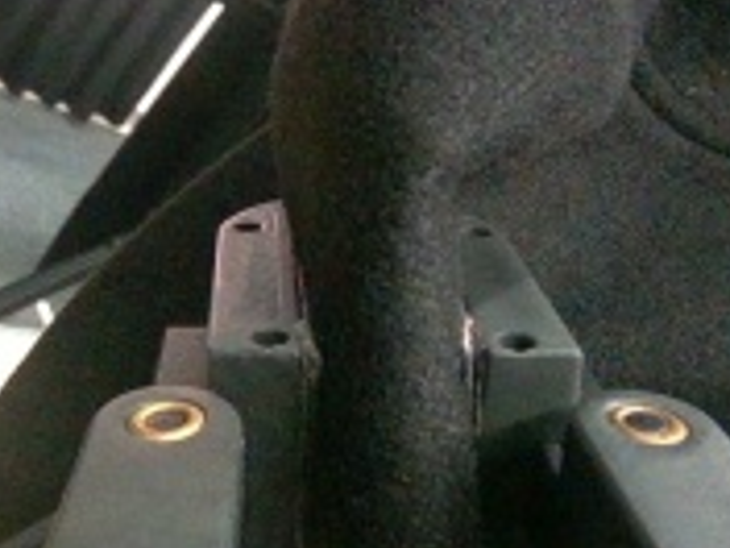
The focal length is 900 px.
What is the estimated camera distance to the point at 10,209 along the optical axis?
197.4cm

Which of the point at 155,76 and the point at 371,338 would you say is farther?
the point at 155,76

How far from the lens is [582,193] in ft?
0.54

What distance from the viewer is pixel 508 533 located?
86mm

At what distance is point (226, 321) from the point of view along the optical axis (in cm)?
8.5

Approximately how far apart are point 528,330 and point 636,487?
0.064 ft

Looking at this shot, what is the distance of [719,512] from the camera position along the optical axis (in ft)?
0.22

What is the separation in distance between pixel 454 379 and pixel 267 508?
21mm

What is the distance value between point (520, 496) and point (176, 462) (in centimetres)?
3.4

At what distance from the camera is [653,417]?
7.7cm

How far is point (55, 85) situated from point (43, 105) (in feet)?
0.35

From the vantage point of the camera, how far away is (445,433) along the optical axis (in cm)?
8.0

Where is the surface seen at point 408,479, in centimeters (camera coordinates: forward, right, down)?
(7.9, 0.3, 1.8)

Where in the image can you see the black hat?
(674, 68)

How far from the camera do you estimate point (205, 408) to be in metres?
0.07

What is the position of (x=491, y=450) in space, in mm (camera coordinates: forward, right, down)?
(84, 11, 16)
